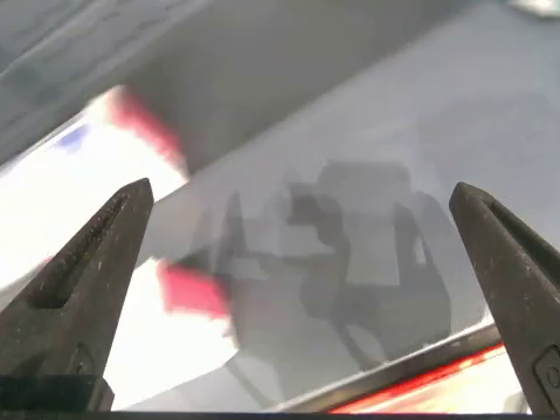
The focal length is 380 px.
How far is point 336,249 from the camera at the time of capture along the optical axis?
0.206 metres

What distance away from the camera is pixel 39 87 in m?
0.310

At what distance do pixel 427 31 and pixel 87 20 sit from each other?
0.241 m

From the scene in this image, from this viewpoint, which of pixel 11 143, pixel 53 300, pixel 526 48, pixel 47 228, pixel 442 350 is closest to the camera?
pixel 53 300

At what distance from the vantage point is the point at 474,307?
0.173 meters

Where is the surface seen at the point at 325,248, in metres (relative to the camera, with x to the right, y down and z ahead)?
(0.025, 0.021, 0.208)

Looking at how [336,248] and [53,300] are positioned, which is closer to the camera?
[53,300]

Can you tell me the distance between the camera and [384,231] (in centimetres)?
20.0

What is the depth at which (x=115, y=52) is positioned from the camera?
312 mm

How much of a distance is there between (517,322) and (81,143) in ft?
0.702

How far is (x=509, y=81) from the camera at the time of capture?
20.2 centimetres

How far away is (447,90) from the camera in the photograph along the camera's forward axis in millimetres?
213

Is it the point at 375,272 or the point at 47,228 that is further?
the point at 47,228

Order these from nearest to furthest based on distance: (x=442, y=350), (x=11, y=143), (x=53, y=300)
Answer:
(x=53, y=300) < (x=442, y=350) < (x=11, y=143)

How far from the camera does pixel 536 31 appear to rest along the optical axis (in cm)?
20.6

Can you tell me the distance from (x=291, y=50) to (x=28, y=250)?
23.1 cm

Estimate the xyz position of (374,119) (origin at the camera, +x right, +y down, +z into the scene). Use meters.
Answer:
(0.055, -0.052, 0.223)

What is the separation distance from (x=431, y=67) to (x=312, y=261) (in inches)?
5.15

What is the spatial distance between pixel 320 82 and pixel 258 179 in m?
0.074

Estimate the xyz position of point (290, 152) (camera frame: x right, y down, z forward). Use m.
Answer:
(0.007, -0.035, 0.237)

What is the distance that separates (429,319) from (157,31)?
0.963ft

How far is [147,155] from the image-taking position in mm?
224
